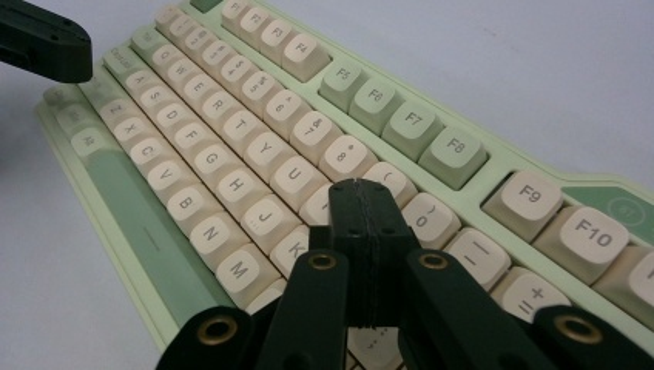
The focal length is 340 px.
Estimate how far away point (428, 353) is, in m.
0.063
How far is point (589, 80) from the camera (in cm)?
17.0
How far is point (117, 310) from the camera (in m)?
0.145
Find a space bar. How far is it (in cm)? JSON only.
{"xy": [188, 290], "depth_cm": 11.6}
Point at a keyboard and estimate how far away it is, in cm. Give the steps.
Pixel: (230, 113)
Endpoints: (66, 172), (627, 180)
Apparent span = √((627 − 66)² + (180 − 172)²) = 561 px
Physical span ≈ 23.3 cm
Distance = focal length × physical span ÷ apparent span = 340 × 23.3 ÷ 561 = 14.1 cm
